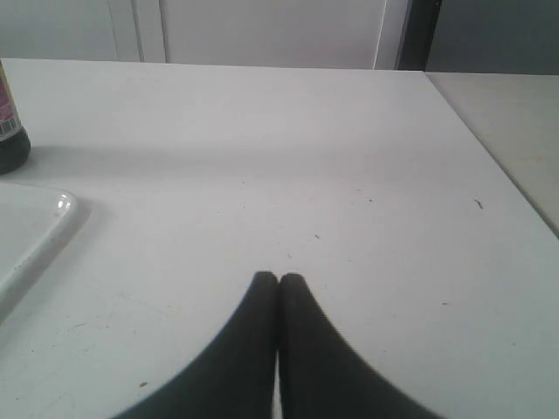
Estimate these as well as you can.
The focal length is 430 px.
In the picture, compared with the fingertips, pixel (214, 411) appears lower.
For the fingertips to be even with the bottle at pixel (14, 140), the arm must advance 31.6 centimetres.
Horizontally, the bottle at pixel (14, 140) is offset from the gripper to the left.
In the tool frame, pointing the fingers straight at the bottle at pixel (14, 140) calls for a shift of 25.3 centimetres left and 3.0 centimetres down.
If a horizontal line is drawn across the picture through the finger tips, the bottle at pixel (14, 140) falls above it.
